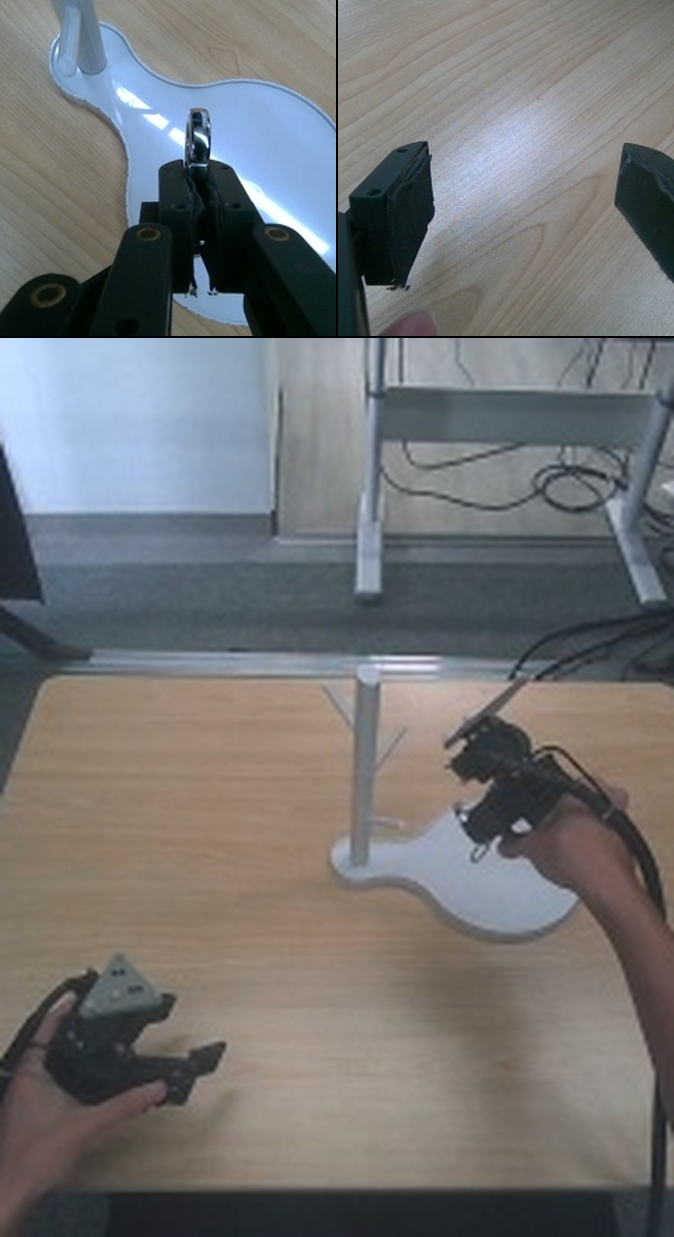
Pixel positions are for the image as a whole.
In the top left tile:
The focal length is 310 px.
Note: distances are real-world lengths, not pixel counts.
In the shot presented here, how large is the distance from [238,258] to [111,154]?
0.154 m

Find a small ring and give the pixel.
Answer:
(197, 136)

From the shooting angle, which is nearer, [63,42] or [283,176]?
[63,42]

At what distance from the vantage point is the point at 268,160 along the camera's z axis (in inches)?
8.54

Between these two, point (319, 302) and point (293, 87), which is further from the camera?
point (293, 87)

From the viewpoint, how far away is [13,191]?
0.209 m

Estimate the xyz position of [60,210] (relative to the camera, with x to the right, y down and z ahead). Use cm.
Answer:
(-7.4, 3.0, 21.1)

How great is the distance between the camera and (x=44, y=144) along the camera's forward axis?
8.44 inches

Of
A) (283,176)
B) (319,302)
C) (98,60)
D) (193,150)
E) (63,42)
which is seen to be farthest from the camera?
(283,176)

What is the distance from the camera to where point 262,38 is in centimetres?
23.7

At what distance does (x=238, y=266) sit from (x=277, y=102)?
0.171 metres

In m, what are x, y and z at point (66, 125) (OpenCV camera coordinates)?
(-0.072, -0.030, 0.217)

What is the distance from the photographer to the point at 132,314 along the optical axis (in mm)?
49

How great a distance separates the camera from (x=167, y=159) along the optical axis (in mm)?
209

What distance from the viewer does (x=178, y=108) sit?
0.214 meters

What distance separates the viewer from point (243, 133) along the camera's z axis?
217mm

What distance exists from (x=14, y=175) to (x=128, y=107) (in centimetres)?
9.2

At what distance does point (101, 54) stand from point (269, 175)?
0.140 meters
